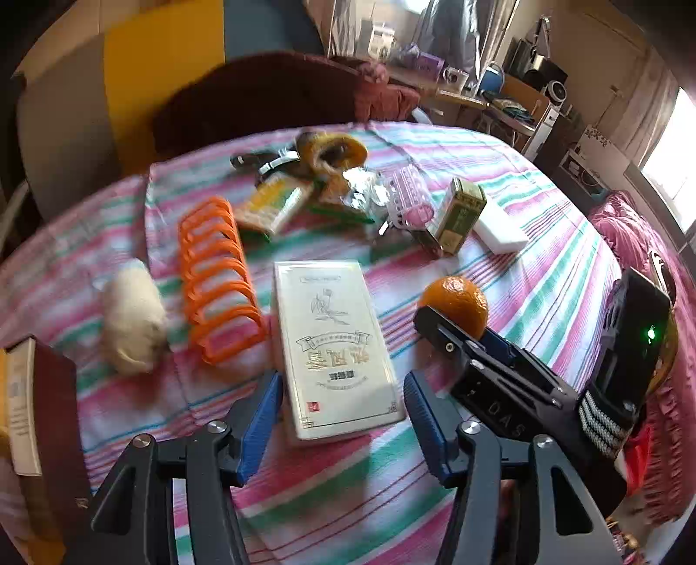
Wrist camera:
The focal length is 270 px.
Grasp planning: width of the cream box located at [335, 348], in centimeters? 4.7 cm
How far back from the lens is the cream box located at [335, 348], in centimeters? 11.7 cm
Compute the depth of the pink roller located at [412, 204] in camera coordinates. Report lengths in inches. 8.5 in
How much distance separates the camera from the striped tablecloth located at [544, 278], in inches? 10.4 in
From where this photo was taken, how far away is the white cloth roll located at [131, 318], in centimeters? 12.7 cm
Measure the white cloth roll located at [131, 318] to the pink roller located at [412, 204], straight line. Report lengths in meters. 0.232 m
